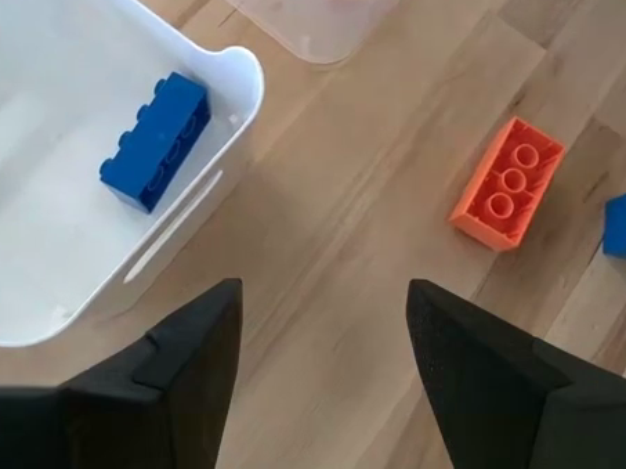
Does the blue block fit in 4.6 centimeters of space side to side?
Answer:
yes
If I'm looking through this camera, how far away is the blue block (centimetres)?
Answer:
It's roughly 21.1 centimeters from the lens.
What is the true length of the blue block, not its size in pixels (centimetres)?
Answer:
That's around 6.5 centimeters.
